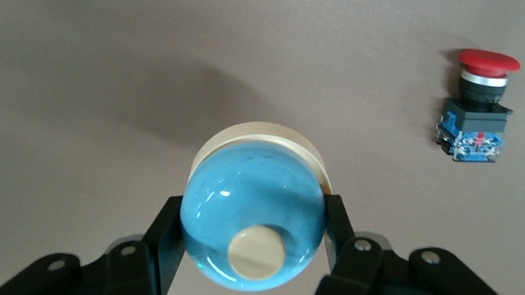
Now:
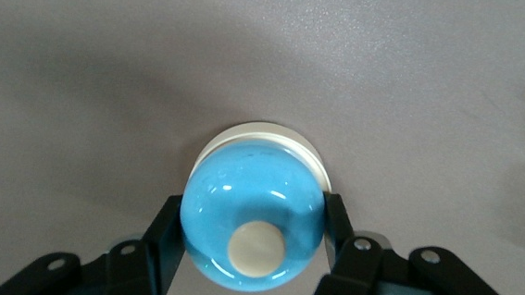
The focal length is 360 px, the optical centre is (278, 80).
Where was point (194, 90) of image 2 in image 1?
[198, 38]
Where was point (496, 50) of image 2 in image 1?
[396, 7]
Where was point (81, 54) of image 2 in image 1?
[127, 18]
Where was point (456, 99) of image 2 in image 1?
[368, 40]
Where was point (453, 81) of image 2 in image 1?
[366, 29]
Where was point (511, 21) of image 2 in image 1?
out of view
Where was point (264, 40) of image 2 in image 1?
[240, 5]
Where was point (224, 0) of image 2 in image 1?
out of view
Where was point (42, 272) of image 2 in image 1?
on the gripper
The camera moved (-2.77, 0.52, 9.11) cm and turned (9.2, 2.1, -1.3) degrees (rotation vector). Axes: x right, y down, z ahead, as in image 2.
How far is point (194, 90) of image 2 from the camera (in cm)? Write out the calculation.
Match in image 1: (198, 38)
Lens distortion: small
Corrected for the turn = (198, 38) rotated by (-9.2, -2.1, 1.3) degrees = (185, 94)
Disparity in x = 185 − 194 = -9 px, too small to triangulate
Estimated depth ≈ 15.2 cm
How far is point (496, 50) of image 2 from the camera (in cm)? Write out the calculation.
Match in image 1: (396, 7)
Lens distortion: small
Corrected for the turn = (396, 7) rotated by (-9.2, -2.1, 1.3) degrees = (380, 69)
Disparity in x = 380 − 496 = -116 px
Pixels from centre = 380 − 278 = 102 px
Depth = (focal length × move right − pixels from centre × move ahead) ÷ disparity = (360 × (-2.77) − 102 × 9.11) ÷ (-116) = (-997.2 − 929.22) ÷ (-116) = -1926.42 ÷ (-116) = 16.6 cm
